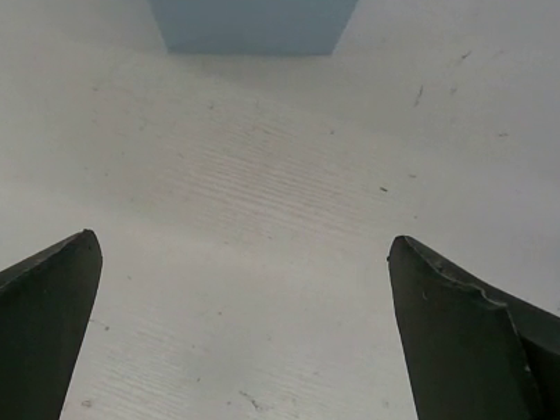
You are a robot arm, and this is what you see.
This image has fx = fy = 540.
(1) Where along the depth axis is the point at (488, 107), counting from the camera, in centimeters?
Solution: Roughly 37.1 cm.
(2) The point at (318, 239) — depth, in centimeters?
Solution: Approximately 35.8 cm.
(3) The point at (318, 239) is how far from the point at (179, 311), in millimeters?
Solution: ~101 mm
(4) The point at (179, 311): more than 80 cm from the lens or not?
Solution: No.
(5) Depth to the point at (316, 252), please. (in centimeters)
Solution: Maybe 35.7 cm.
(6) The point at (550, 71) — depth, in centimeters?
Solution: It's roughly 37.5 cm from the lens.
